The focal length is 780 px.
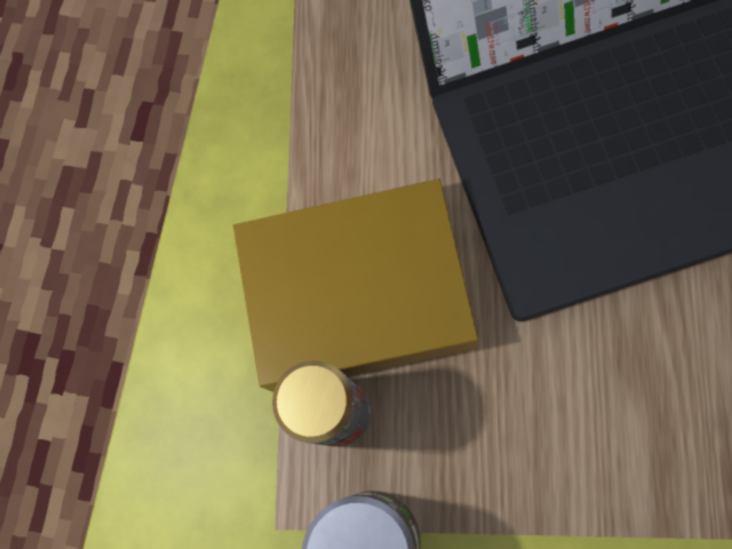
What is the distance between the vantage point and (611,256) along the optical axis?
0.629 metres

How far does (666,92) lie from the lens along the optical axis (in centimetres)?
65.6

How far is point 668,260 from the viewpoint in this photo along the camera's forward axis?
62.4 cm

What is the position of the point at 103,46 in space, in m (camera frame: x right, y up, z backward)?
(-0.517, 0.449, -1.544)

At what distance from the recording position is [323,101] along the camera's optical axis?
2.296ft

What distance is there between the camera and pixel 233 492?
0.629 m

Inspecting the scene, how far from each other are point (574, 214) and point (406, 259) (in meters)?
0.147

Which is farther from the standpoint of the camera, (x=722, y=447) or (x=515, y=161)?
(x=515, y=161)

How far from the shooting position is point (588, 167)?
0.648m

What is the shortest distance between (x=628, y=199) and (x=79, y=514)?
3.591ft

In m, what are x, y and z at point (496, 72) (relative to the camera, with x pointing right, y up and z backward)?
(0.112, 0.173, -0.674)

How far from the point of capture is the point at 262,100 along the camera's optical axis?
707mm

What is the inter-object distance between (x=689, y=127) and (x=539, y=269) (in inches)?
6.81

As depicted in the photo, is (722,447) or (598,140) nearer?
(722,447)

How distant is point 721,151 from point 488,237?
202 mm

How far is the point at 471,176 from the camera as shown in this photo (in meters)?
0.657
